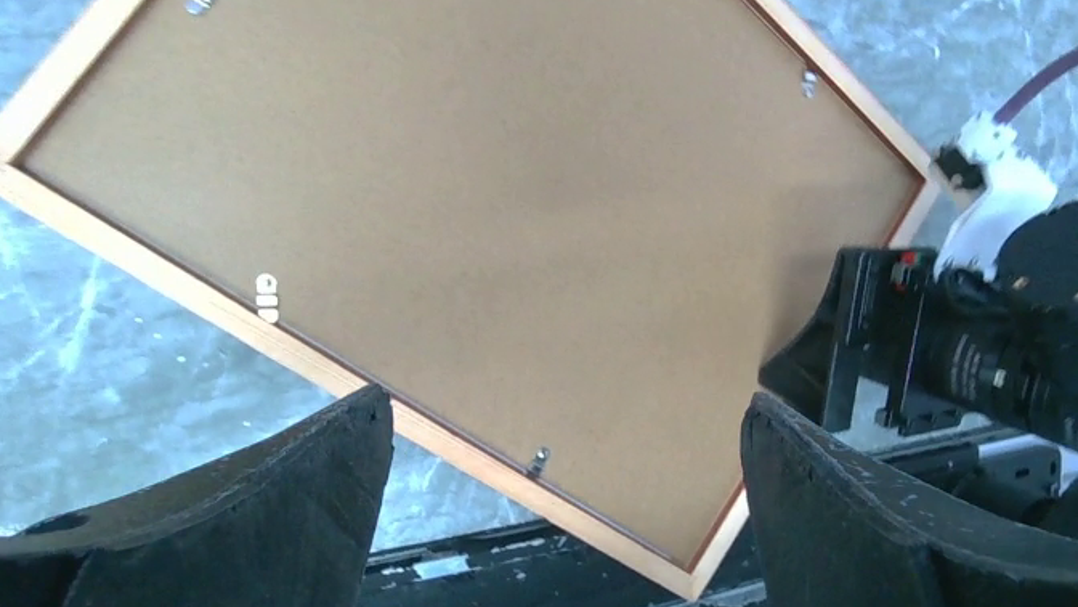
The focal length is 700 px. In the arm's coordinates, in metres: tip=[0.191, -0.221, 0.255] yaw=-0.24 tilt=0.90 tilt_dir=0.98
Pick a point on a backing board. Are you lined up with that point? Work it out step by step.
Backing board: pixel (494, 130)
Where the gripper would land if lowered straight down: (408, 326)
Gap right in the image: about 0.047 m
Gap up in the image: about 0.107 m
Image right, in the arm's axes = (cos(yaw), sin(yaw)) = (cos(-0.24), sin(-0.24)) = (0.971, -0.238)
Image up, in the arm's axes = (-sin(yaw), cos(yaw)) = (0.238, 0.971)
Move = gap right * image right + gap up * image up = 0.047 * (0.971, -0.238) + 0.107 * (0.238, 0.971) = (0.071, 0.093) m
Target = tip + move = (0.191, -0.221) + (0.071, 0.093) = (0.262, -0.128) m
Distance to move = sqrt(0.071^2 + 0.093^2) = 0.117 m
Lined up (within 0.02 m)? 0.117 >= 0.02, so no
